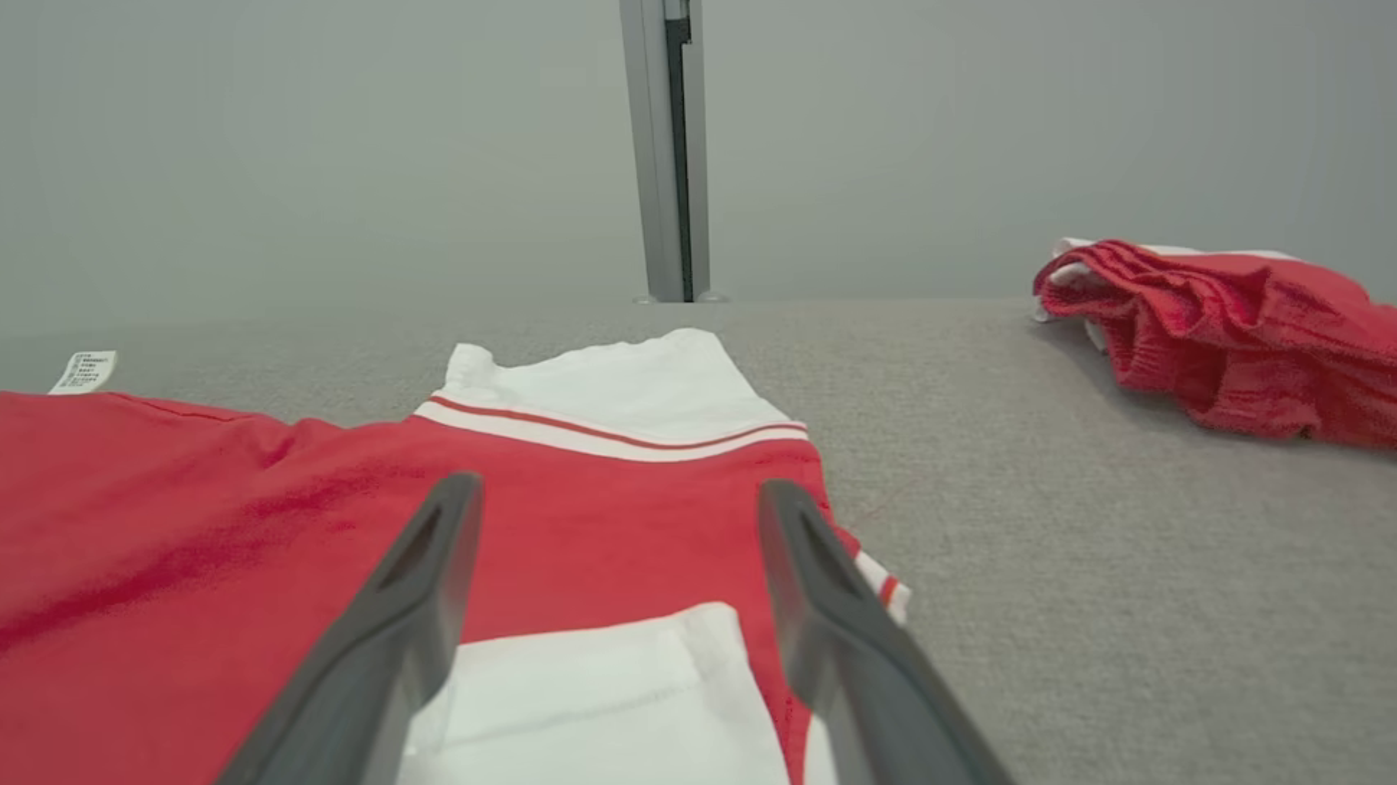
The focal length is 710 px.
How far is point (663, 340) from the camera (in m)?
0.358
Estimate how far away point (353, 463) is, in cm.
25.1
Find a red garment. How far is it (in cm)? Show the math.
Position in the image: (1256, 334)
Edges: (1285, 437), (1311, 264)
Size in the image = √((1311 - 1285)² + (437 - 264)²) = 175 px
True size ≈ 6.1 cm
Distance from the camera = focal length × true size / size in the image = 710 × 6.1 / 175 = 24.7 cm
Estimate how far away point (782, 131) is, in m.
0.617
